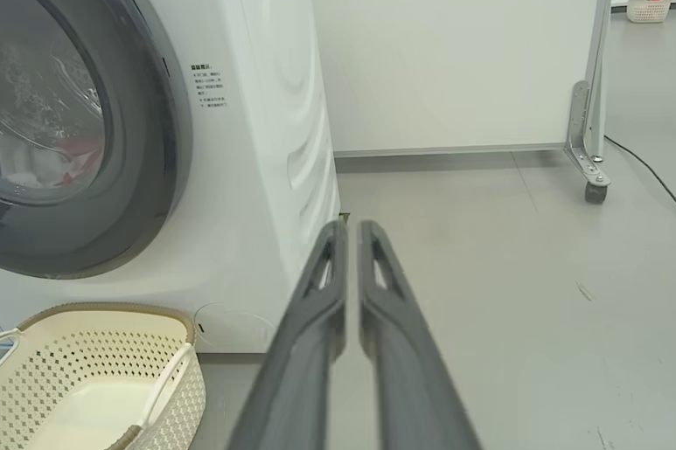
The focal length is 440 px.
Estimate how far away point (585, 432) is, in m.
0.554
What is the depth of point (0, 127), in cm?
60.3
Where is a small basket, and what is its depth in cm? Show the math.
Position in the image: (648, 3)
Opposite edges: (627, 8), (669, 5)
Size in pixels = √((669 − 627)² + (8 − 5)²) = 42 px
Actual size ≈ 24.1 cm
Depth = focal length × actual size ÷ size in pixels = 440 × 24.1 ÷ 42 = 252.5 cm
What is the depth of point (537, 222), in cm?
95.8
